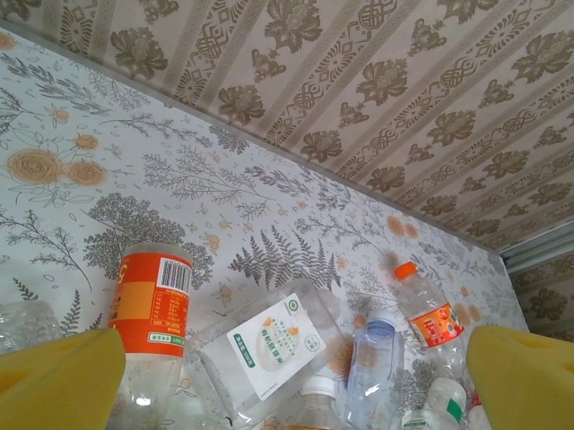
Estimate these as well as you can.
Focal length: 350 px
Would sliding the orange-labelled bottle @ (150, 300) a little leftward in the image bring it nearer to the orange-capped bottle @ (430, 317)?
no
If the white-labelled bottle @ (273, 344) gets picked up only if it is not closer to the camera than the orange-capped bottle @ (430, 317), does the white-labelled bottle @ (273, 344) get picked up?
no
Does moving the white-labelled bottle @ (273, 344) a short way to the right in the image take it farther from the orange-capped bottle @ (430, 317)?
no
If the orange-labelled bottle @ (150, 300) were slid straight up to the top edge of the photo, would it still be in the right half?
no
